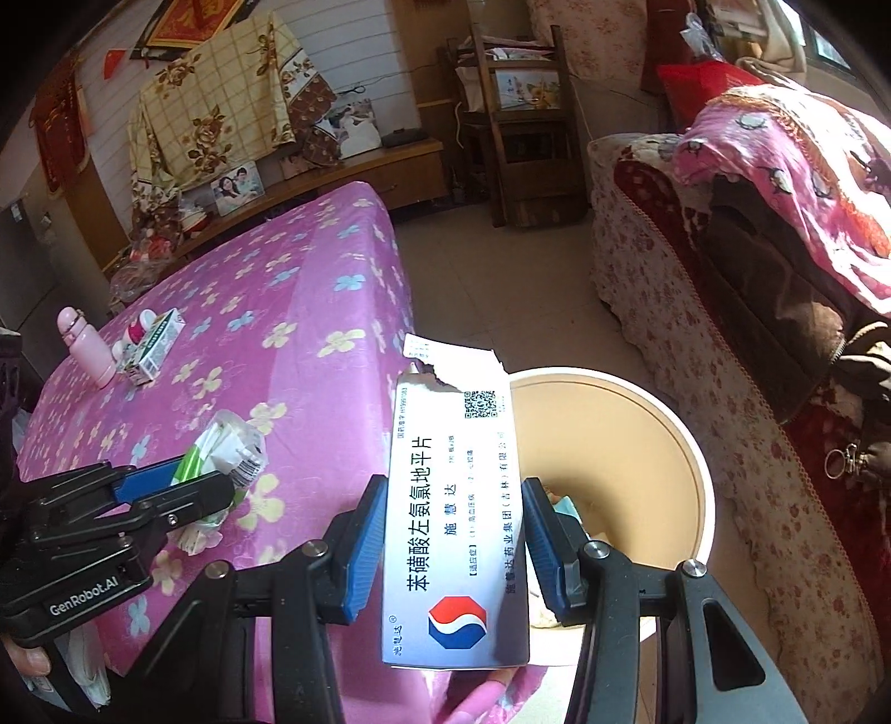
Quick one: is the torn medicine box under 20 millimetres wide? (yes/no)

No.

